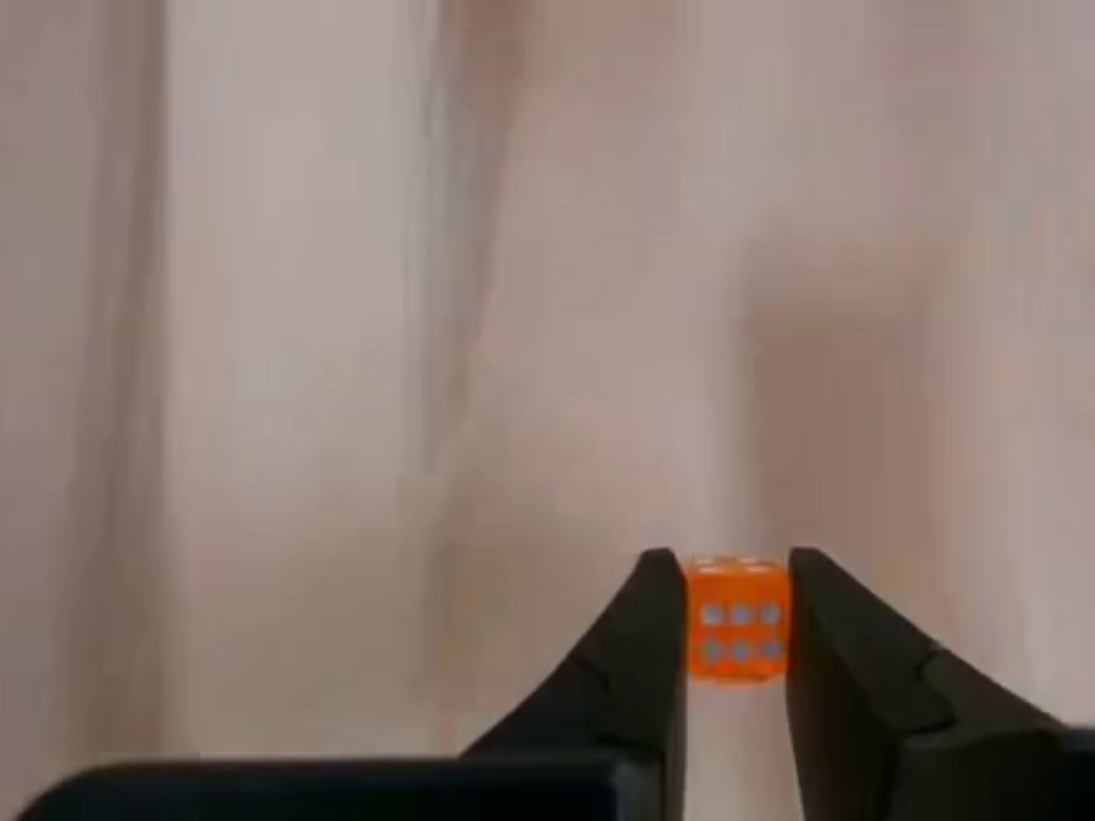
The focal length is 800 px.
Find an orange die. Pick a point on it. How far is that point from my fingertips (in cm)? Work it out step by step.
Where the fingertips would meet: pixel (729, 580), depth ≈ 10.9 cm
Orange die: pixel (737, 582), depth ≈ 9.3 cm
Forward = object depth - fingertip depth = 9.3 - 10.9 = -1.6 cm
Right of the fingertips ≈ -0.1 cm
Down from the fingertips ≈ -0.2 cm
Straight-line distance = √(forward² + right² + down²) = √((-1.6)² + (-0.1)² + (-0.2)²) = 1.6 cm
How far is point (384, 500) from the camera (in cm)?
12.8
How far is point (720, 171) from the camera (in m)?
0.14
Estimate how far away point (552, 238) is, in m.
0.14
